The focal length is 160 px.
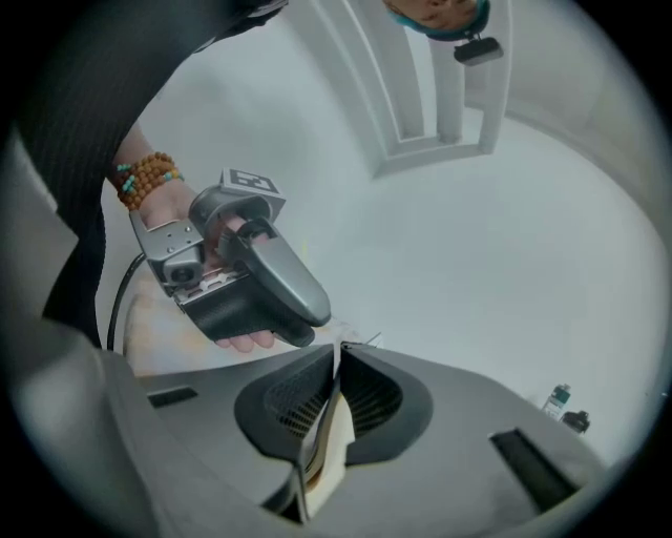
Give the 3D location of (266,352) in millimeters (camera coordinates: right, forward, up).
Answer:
(-121, 241, -152)

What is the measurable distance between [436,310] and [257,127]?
79.4 cm

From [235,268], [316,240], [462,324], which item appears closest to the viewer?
[235,268]

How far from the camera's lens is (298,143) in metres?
0.43

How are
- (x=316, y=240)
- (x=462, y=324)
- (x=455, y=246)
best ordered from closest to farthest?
(x=462, y=324) < (x=455, y=246) < (x=316, y=240)

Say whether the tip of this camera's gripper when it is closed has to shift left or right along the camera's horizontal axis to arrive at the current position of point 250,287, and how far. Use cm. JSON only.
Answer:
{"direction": "left", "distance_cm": 7.4}

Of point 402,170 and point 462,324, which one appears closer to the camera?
point 462,324

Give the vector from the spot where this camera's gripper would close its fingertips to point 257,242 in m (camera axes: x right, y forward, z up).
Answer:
(-0.051, 0.004, 0.070)

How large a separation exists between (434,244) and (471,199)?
0.29 m

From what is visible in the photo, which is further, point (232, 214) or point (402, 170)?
point (402, 170)

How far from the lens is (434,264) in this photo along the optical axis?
539mm

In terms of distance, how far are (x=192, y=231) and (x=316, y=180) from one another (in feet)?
1.78

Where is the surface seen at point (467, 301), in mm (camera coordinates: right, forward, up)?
(457, 448, -126)

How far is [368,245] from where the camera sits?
0.69m

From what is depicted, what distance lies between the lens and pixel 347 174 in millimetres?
648

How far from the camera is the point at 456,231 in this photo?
1.737ft

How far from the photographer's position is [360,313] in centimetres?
61.1

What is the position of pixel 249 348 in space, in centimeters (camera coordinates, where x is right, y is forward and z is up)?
(-7.7, 12.1, -7.4)

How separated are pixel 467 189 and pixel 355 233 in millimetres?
564

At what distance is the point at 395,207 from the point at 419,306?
1.468 feet

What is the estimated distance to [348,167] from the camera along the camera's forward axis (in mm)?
631

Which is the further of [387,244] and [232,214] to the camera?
[387,244]

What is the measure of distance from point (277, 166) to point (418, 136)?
35.89 inches

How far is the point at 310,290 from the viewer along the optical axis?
112 mm

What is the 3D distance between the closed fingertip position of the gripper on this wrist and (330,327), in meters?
0.43

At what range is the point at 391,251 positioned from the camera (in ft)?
2.08

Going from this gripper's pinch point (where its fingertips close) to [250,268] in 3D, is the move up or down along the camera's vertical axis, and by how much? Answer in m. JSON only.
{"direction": "up", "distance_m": 0.050}
